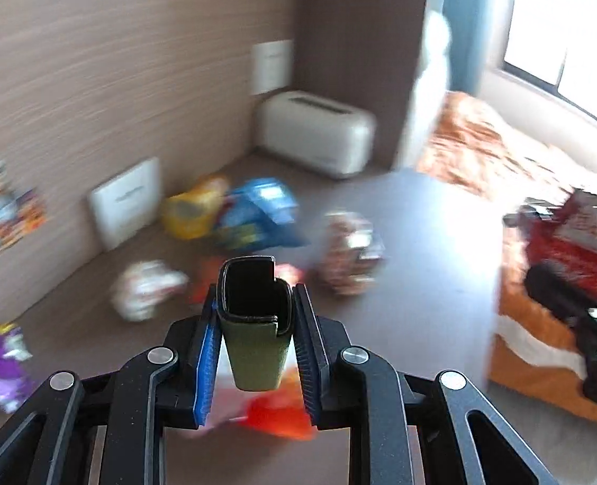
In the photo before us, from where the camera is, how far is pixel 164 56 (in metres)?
0.283

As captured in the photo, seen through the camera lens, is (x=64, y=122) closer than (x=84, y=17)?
No

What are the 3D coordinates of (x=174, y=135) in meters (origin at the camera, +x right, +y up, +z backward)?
(-0.147, 0.129, -0.356)

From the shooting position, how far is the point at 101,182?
289mm

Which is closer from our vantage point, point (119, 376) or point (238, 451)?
point (119, 376)

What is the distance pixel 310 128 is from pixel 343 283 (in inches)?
9.98

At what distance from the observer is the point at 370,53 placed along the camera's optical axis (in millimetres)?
445

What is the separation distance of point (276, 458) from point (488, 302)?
0.304 m

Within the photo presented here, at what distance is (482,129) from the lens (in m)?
1.456

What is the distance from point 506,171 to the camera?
1.242 meters

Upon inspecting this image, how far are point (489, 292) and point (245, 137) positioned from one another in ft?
1.406

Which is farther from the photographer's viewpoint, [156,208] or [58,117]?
[156,208]

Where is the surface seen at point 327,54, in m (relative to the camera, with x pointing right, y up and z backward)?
(0.057, 0.311, -0.478)

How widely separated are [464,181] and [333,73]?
0.822 m

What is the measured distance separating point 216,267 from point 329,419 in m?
0.249

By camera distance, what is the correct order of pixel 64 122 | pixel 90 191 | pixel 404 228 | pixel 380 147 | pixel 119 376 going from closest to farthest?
1. pixel 119 376
2. pixel 64 122
3. pixel 90 191
4. pixel 404 228
5. pixel 380 147

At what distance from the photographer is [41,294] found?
0.868 feet

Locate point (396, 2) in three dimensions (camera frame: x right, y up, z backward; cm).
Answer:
(16.2, 34.9, -37.3)

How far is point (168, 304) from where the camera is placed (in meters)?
0.299

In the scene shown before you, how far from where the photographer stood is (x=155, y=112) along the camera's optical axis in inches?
12.27

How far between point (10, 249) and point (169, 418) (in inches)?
11.03

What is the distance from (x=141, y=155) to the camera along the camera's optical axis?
1.057 ft

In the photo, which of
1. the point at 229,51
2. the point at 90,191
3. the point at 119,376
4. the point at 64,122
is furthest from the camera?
the point at 229,51
